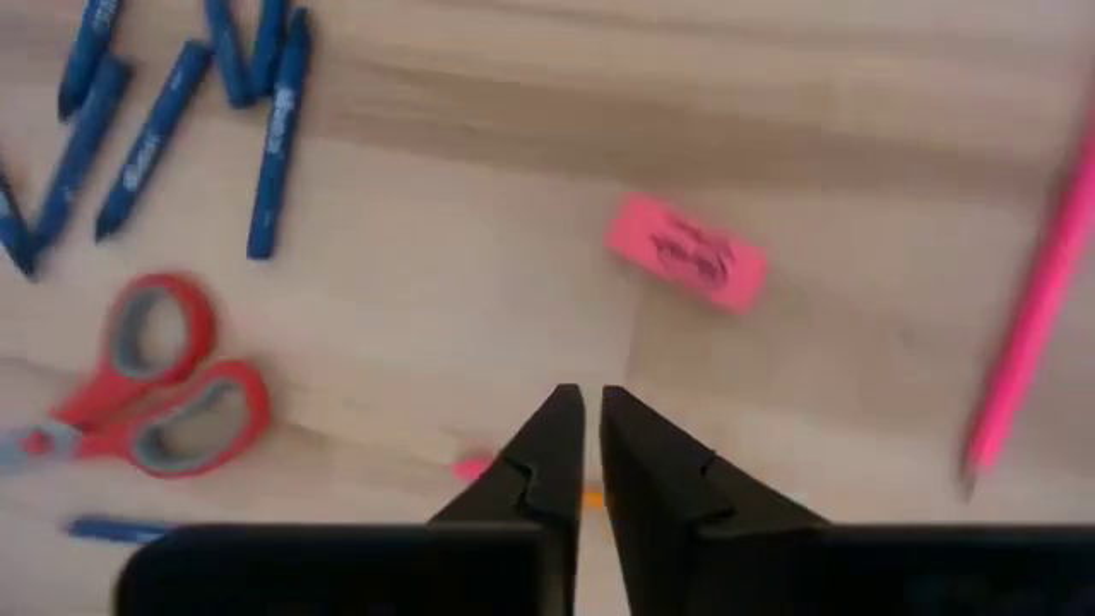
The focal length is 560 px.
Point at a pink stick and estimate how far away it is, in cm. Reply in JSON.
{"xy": [1027, 325], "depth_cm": 16.5}
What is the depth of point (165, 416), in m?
0.218
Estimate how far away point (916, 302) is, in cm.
17.0
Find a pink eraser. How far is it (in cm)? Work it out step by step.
Position in the image: (688, 252)
Edges: (614, 219), (760, 287)
Apparent size = sqrt((760 - 614)^2 + (287 - 219)^2) = 161 px
Real size ≈ 5.1 cm
Depth = focal length * real size / apparent size = 560 * 5.1 / 161 = 17.7 cm
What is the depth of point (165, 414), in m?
0.218
